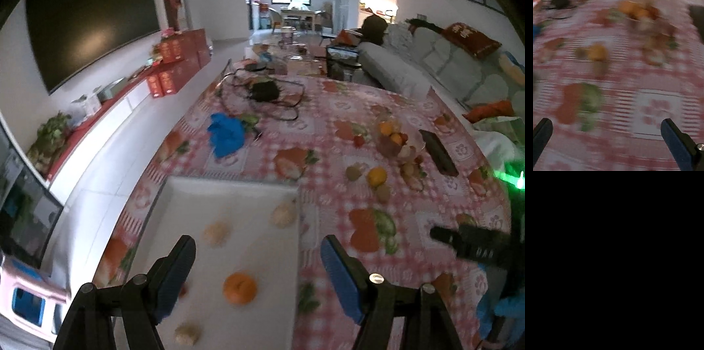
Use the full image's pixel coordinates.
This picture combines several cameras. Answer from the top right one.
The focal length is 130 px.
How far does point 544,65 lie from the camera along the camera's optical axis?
262 mm

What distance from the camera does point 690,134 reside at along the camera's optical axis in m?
0.155

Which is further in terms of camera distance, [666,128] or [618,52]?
[618,52]

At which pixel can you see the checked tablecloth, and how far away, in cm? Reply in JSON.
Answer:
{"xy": [656, 112], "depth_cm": 17.8}

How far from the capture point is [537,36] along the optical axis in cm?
33.3

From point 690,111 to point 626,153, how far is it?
0.108 m

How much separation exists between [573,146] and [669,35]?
26.7cm

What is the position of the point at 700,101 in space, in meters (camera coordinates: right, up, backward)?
(0.127, -0.025, -0.172)

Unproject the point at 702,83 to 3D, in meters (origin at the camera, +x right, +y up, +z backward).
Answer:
(0.140, 0.003, -0.185)

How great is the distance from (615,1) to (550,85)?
30.7cm

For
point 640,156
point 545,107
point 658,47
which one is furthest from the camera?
point 658,47

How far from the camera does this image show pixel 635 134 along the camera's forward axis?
168mm

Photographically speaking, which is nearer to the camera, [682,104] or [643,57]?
[682,104]

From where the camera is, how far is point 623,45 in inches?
9.71

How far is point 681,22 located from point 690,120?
0.219 meters

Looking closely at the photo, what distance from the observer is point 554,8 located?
14.98 inches

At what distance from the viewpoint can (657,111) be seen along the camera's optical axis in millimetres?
178

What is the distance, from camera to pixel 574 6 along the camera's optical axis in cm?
37.2
